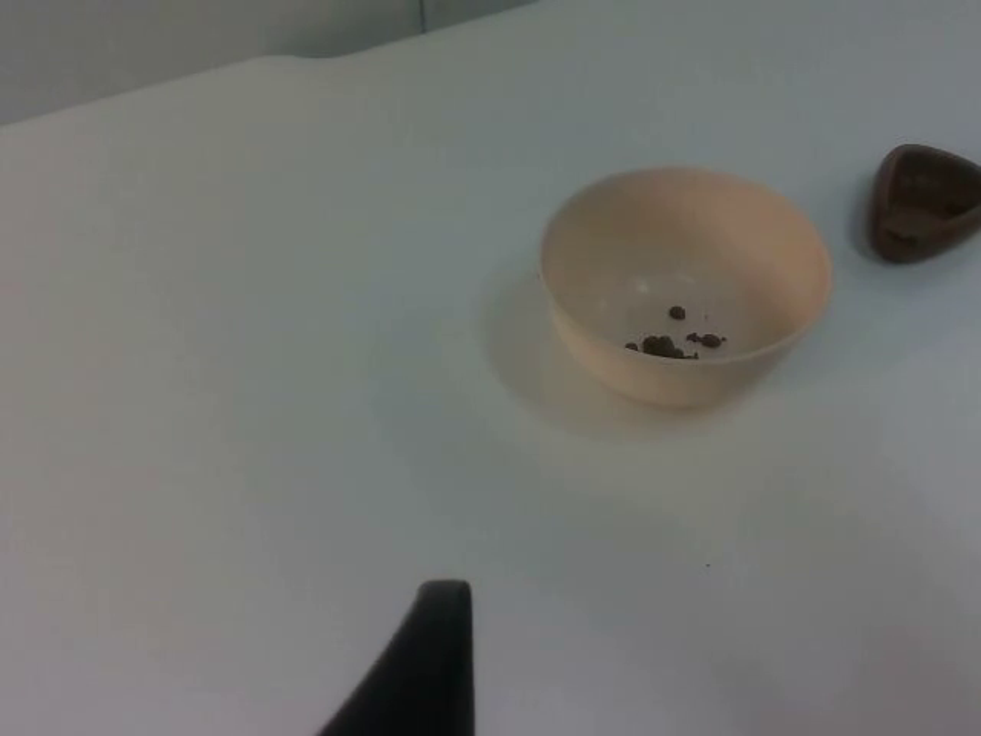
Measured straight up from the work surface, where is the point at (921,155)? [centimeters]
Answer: about 2.6 centimeters
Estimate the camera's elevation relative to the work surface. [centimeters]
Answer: about 39.1 centimeters
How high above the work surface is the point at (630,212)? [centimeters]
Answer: about 4.9 centimeters
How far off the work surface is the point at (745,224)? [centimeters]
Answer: about 5.0 centimeters
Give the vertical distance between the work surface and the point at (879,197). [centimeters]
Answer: about 2.4 centimeters
